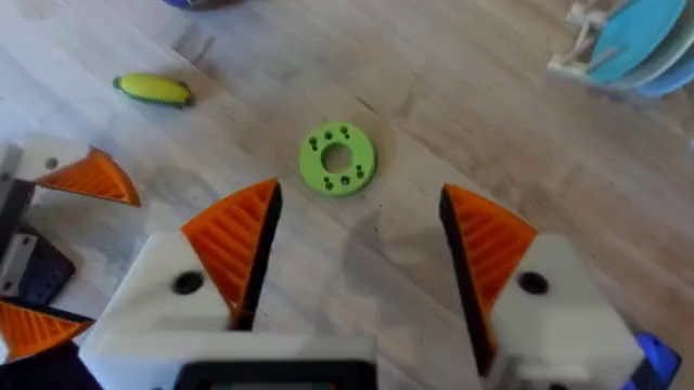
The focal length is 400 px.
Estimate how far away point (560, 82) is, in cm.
47.9
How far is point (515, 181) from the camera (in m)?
0.468
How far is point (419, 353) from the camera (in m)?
0.455
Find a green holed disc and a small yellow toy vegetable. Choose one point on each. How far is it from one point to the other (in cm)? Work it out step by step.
Green holed disc: at (337, 159), depth ≈ 48.3 cm
Small yellow toy vegetable: at (154, 89), depth ≈ 48.6 cm
Gap in the image plane ≈ 24.1 cm
Depth gap = 48.6 − 48.3 = 0.3 cm
Straight-line distance = √(gap in the image plane² + depth gap²) = √(24.1² + 0.3²) = 24.1 cm
